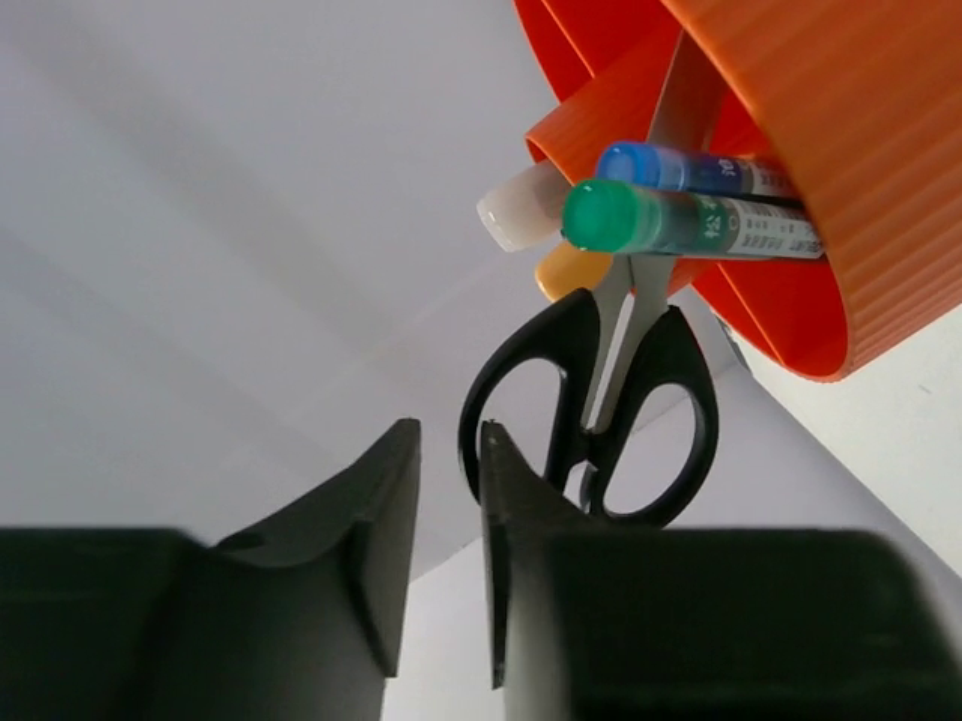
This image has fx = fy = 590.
Prompt: Which way should I jog the tool to line it up with the scissors at (573, 334), left or right?
Response: Right, as far as I can tell.

Prompt: Before grasping the round orange-red tub at (847, 93), does the gripper need to go left?
Response: No

Prompt: Is the scissors at (573, 334) still farther away than 10 mm along the line the tool tip is pointing?
Response: Yes

